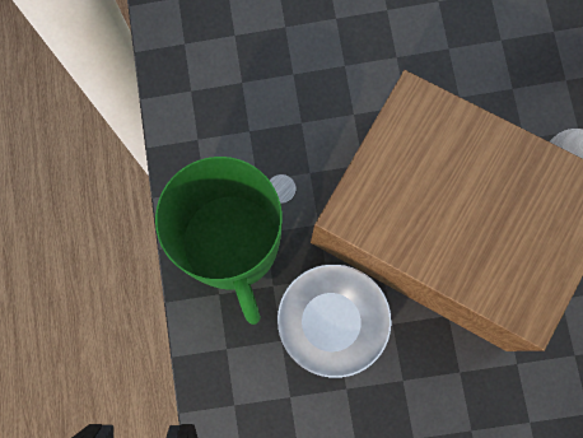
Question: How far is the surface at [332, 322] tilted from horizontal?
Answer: 0 degrees

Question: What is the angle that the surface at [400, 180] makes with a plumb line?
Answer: 90 degrees

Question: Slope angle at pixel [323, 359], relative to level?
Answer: 47 degrees

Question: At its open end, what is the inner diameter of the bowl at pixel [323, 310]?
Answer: 3 inches

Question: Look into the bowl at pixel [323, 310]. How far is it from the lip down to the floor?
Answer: 1 inch

